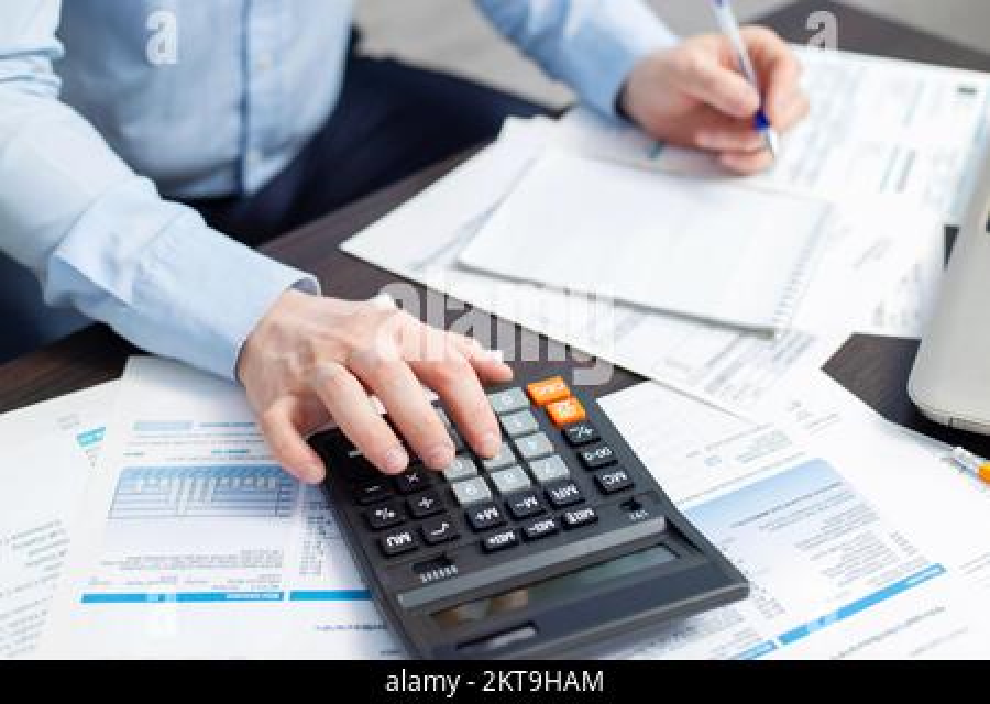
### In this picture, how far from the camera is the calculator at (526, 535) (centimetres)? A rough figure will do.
Around 87 cm.

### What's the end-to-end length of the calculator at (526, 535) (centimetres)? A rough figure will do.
Around 19 cm.

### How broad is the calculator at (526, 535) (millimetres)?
Around 127 mm.

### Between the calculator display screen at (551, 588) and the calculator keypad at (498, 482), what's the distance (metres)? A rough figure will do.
Around 0.07 m.

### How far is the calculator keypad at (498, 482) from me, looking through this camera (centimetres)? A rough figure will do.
Around 89 cm.

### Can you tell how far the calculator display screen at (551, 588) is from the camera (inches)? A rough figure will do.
Around 33 in.

